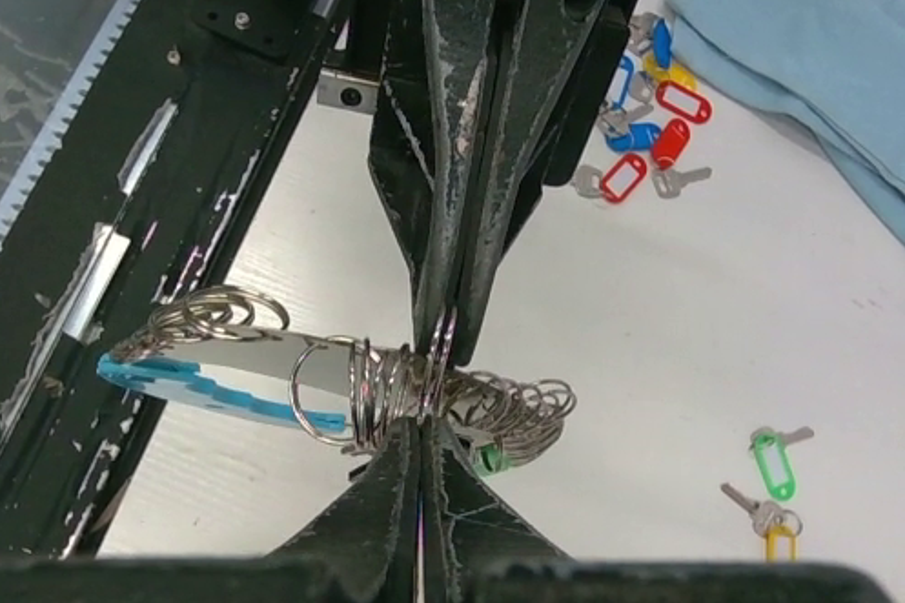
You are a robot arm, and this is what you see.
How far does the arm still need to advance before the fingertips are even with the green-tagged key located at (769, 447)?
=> 184 millimetres.
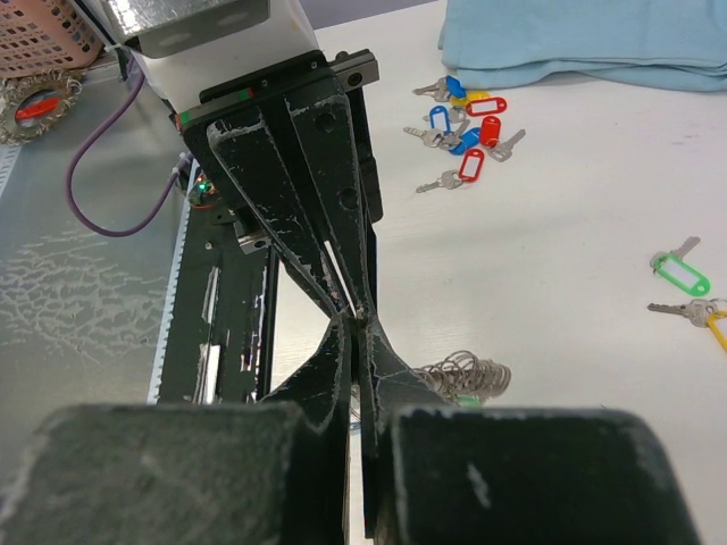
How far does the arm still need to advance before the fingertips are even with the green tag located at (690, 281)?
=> 165 millimetres.
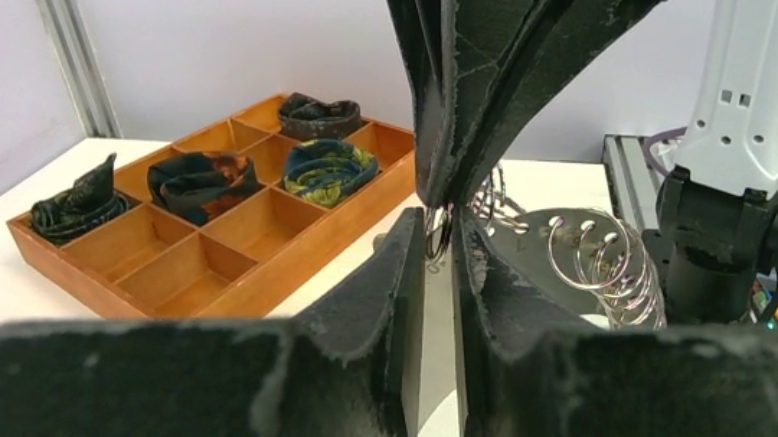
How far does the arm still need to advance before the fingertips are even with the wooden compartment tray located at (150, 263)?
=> 143 millimetres.
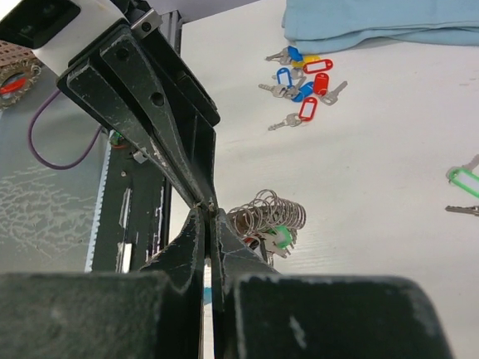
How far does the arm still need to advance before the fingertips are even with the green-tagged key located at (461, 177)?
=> 166 millimetres.
